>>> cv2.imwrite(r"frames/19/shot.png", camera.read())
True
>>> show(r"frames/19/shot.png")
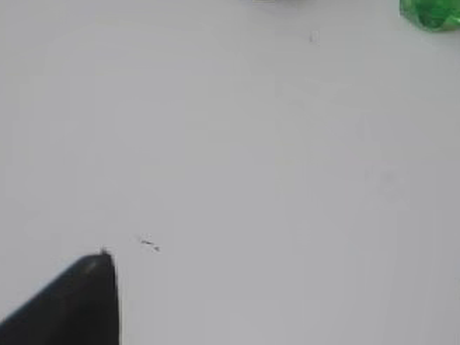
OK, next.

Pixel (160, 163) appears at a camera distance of 41.5 cm.
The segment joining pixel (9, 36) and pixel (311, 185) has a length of 25.3 cm.
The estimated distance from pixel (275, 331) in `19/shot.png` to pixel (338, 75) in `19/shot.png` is 18.7 cm.
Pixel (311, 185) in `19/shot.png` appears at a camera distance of 39.5 cm.
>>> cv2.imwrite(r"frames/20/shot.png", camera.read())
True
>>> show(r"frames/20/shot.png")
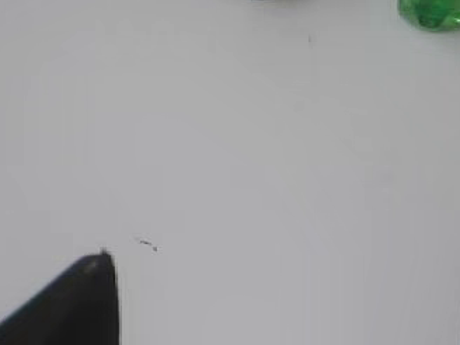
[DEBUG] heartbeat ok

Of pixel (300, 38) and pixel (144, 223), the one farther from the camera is pixel (300, 38).
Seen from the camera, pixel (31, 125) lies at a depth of 44.3 cm.
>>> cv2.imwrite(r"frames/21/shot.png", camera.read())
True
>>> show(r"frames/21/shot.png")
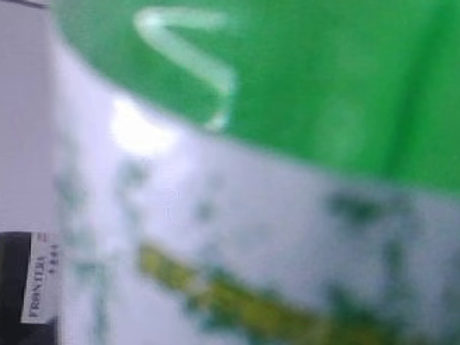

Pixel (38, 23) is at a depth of 38.9 cm.
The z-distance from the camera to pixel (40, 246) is 27.3 cm.
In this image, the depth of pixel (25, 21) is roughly 38.8 cm.
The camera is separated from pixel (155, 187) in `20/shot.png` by 40.4 cm.
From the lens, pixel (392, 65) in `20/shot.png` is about 45.5 cm away.
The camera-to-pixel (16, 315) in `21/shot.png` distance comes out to 25.3 cm.
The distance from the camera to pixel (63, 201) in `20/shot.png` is 40.3 cm.
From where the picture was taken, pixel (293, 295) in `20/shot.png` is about 35.3 cm away.
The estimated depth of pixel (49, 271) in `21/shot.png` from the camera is 26.4 cm.
